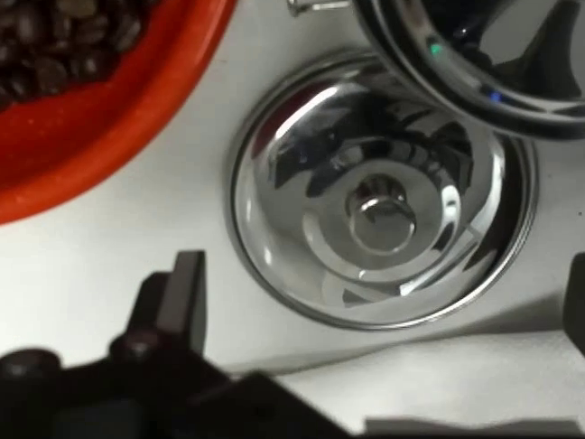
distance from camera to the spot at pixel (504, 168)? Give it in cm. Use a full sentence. The spot at pixel (504, 168) lies at roughly 18.9 cm from the camera.
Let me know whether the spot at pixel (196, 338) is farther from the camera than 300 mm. No.
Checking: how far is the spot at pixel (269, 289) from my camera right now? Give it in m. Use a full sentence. The camera sees the spot at pixel (269, 289) at a depth of 0.208 m.
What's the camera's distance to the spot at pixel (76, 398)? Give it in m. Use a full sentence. The camera sees the spot at pixel (76, 398) at a depth of 0.105 m.
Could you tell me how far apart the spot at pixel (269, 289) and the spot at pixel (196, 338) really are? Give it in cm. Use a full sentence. Measured point to point, the spot at pixel (269, 289) and the spot at pixel (196, 338) are 8.0 cm apart.
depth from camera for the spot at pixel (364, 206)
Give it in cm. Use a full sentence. The camera is separated from the spot at pixel (364, 206) by 19.1 cm.
